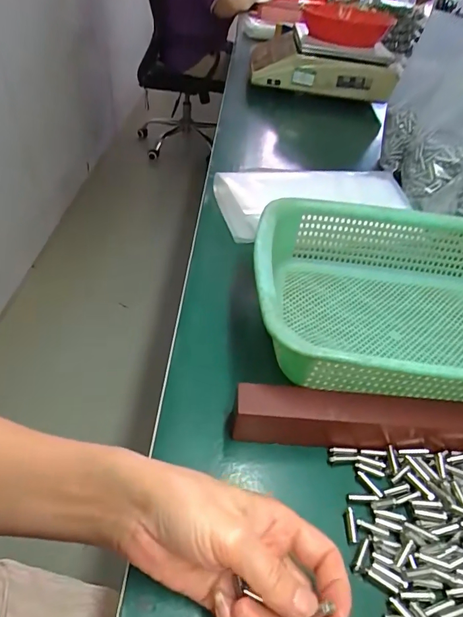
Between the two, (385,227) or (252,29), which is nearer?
(385,227)

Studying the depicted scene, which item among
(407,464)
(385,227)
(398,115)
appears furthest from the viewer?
(398,115)

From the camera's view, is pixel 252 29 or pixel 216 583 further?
pixel 252 29

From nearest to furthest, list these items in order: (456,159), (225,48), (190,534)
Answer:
(190,534) → (456,159) → (225,48)

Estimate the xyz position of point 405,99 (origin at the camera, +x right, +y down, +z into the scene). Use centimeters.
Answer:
(28.6, -34.5, 66.5)

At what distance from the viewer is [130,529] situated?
212mm

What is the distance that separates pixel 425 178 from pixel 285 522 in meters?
0.531

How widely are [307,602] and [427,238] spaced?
1.211ft

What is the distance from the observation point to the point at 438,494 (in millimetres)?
277

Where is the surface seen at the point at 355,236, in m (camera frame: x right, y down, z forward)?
(0.135, -0.078, 0.439)

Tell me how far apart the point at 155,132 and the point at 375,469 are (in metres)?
2.683

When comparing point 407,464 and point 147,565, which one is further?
point 407,464

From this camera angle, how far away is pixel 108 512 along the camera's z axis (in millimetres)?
219

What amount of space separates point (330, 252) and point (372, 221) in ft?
0.176

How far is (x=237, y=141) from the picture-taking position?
97.7 cm

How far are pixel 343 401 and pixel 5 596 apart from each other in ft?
1.117

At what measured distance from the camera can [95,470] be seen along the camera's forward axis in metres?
0.228

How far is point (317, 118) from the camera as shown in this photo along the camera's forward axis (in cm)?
95.8

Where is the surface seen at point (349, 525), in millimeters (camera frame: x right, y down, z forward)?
(77, 142, 263)

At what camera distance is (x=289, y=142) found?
0.989 metres

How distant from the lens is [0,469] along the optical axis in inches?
9.46

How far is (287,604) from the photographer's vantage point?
0.189 meters

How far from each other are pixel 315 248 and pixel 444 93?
0.366 meters
